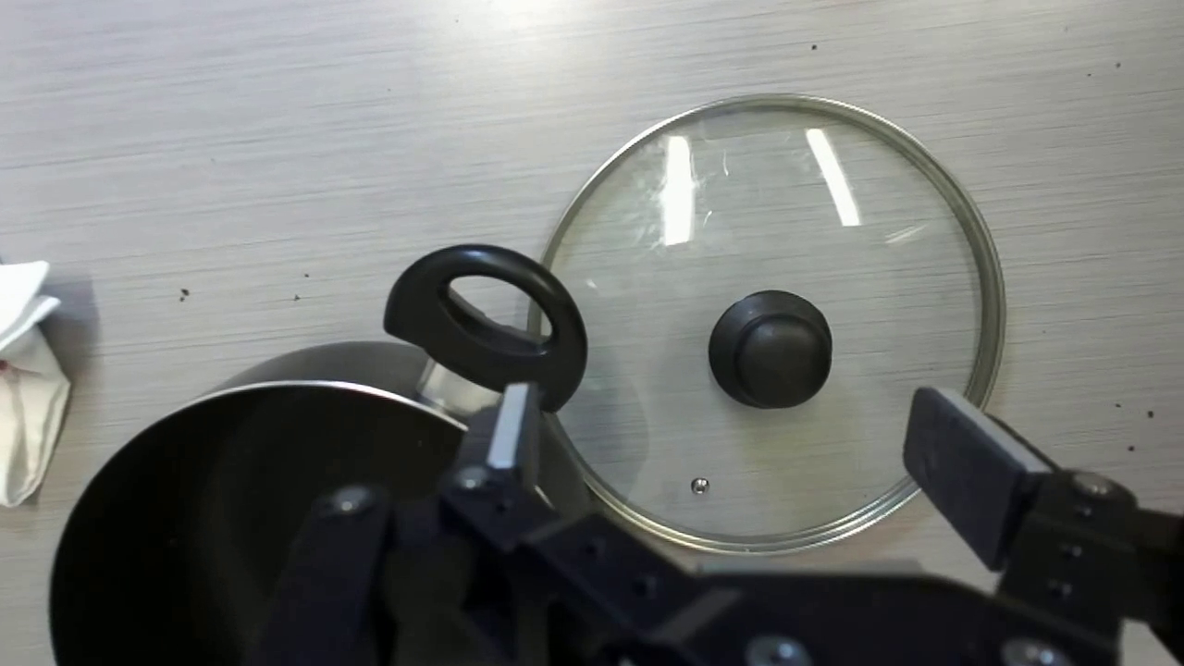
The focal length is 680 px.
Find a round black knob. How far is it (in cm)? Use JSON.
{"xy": [770, 334], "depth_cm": 33.1}
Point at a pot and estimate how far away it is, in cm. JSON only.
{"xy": [343, 414], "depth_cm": 38.5}
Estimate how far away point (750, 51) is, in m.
0.347
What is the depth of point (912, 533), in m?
0.399
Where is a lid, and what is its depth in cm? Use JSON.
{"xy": [770, 257], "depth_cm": 36.7}
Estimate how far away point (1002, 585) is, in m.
0.086
